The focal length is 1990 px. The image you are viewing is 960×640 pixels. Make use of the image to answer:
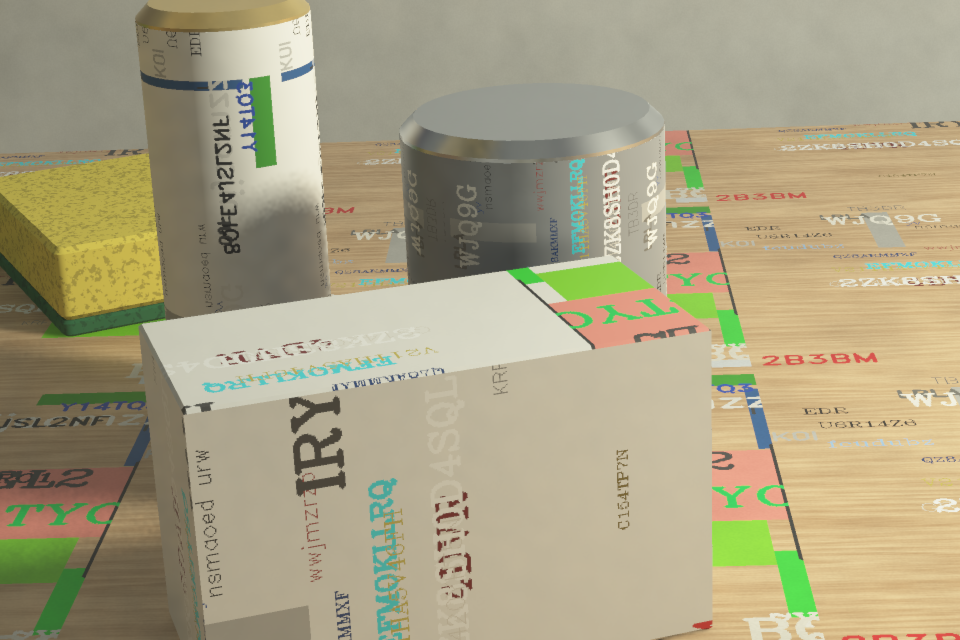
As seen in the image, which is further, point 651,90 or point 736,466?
point 651,90

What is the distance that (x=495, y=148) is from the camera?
1.723ft

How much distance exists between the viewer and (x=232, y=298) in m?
0.61

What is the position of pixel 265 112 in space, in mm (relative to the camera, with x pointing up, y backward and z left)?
(62, -595, 64)

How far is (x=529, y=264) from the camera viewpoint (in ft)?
1.75

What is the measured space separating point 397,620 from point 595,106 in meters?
0.17

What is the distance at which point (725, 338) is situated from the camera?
2.269 feet

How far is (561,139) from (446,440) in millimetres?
105

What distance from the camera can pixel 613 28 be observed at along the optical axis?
1.15 metres

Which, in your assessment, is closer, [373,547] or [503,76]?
[373,547]

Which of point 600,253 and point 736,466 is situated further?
point 736,466

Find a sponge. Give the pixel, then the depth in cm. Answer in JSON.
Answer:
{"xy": [84, 243], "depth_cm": 71.6}

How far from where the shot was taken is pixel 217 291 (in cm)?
61.1

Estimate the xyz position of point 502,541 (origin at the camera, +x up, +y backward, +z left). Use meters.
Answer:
(-0.052, -0.471, -0.005)

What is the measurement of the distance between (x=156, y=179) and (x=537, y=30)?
0.57 m

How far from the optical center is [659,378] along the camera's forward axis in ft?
1.54

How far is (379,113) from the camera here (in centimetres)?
117.1

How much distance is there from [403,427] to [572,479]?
45 mm
